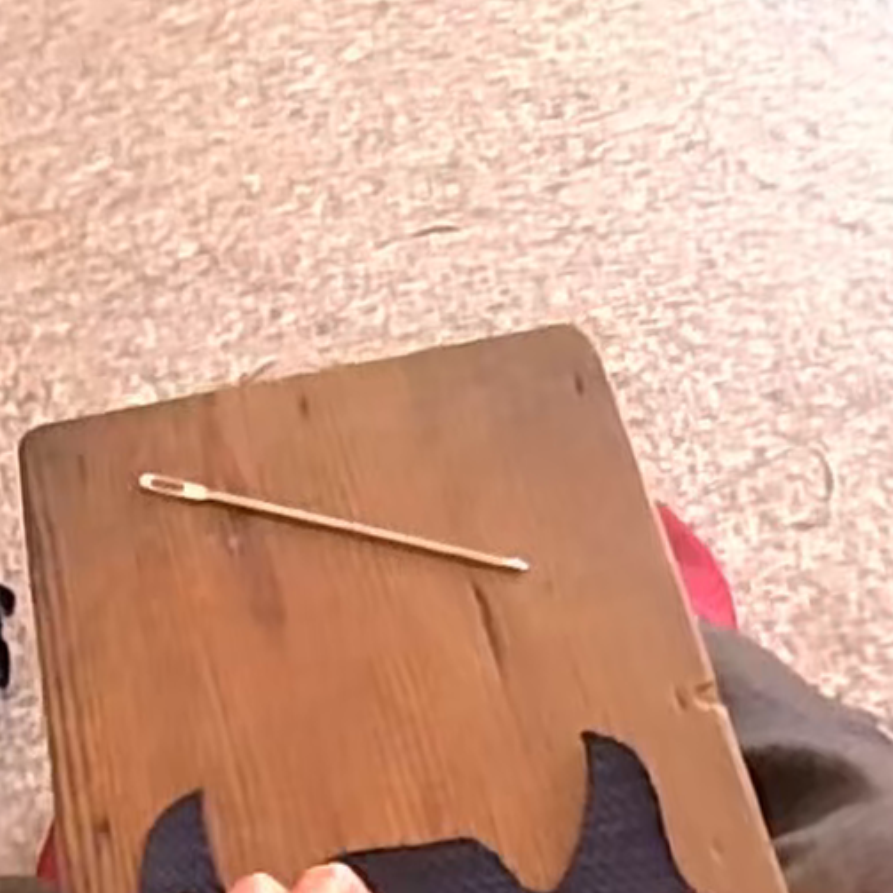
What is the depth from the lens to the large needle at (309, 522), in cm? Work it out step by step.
Edge pixels: (137, 482), (531, 567)
Physical span parallel to the image plane ≈ 15.0 cm
Apparent span = √((531 − 137)² + (567 − 482)²) = 403 px
Focal length ≈ 1410 px
Depth = focal length × physical span ÷ apparent span = 1410 × 15.0 ÷ 403 = 52.5 cm
